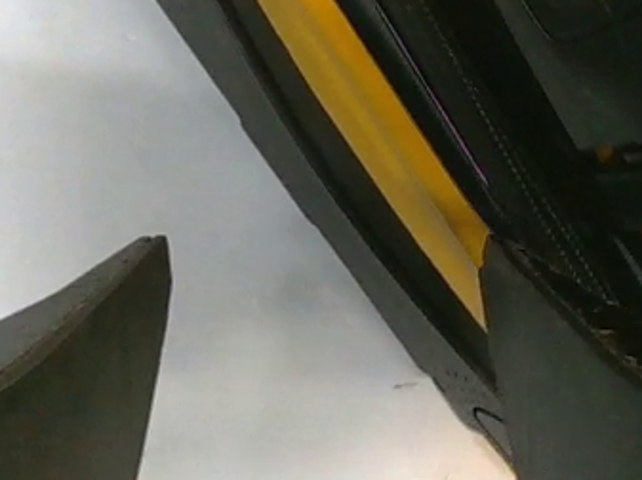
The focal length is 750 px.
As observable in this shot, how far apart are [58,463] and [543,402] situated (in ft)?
0.216

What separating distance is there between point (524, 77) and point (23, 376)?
0.086m

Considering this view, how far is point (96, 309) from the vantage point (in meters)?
0.107

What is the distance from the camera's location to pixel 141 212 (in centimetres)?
23.6

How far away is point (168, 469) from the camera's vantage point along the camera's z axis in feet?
0.776

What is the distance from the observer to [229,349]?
24.7cm

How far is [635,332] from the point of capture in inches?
3.78

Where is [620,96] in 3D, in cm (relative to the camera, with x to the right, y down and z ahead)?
(4.4, -2.1, 10.8)

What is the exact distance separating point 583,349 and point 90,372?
0.212 ft

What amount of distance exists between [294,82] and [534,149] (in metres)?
0.057

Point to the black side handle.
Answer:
[263, 107]

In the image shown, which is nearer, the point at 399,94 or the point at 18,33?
the point at 399,94

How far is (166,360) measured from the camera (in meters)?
0.237

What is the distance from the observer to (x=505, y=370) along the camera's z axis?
0.434 ft

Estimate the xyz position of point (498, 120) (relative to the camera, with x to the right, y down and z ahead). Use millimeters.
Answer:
(31, -21, 128)

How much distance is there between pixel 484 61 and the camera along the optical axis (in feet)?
0.400

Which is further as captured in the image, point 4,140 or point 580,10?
point 4,140
